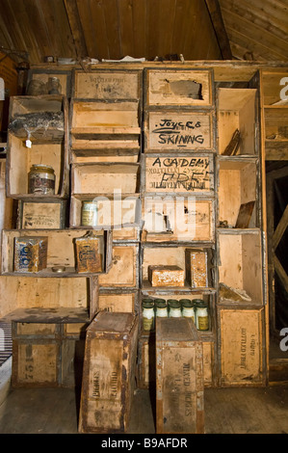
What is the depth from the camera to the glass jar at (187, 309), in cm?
239.6
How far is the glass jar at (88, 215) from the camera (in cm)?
230.1
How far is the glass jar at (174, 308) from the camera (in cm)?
239.3
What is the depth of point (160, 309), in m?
2.389
